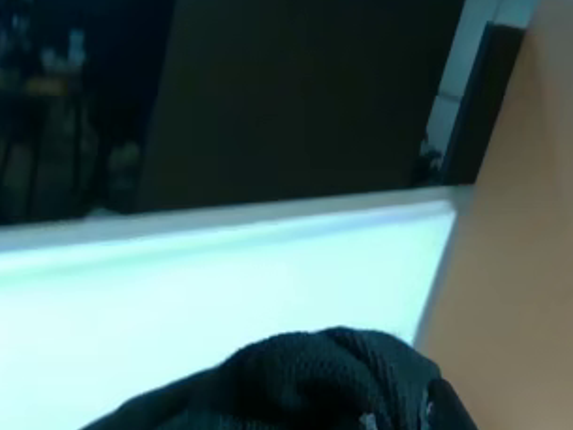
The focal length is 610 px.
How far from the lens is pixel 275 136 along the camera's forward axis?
2.572ft

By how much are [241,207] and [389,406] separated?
710mm

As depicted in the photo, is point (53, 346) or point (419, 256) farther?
point (419, 256)

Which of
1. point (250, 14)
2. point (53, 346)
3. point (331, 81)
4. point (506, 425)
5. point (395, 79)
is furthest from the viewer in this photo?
point (506, 425)

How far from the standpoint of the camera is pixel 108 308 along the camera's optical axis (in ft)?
2.124

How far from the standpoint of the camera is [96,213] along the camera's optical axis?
65.8 cm

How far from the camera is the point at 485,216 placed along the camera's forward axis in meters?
1.001

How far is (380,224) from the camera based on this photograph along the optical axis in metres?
0.913

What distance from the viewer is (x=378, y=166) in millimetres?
962

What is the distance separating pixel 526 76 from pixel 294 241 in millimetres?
472

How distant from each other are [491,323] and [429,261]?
0.501ft

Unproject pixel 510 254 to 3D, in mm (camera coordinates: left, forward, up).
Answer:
(-372, 975, -67)

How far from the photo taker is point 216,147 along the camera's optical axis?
2.387 ft

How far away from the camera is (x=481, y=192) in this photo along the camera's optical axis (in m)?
1.003

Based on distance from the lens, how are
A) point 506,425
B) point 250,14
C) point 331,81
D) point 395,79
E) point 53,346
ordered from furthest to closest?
point 506,425 > point 395,79 > point 331,81 > point 250,14 > point 53,346

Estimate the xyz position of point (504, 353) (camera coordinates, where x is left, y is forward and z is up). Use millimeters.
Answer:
(-370, 998, -238)

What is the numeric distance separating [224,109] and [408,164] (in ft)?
1.347

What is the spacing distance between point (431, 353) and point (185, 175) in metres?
0.620

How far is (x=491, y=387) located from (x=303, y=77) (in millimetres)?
627

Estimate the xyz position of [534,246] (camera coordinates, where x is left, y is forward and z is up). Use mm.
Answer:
(-402, 943, -53)

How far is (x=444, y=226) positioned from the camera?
3.471 feet

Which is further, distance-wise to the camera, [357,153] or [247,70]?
[357,153]
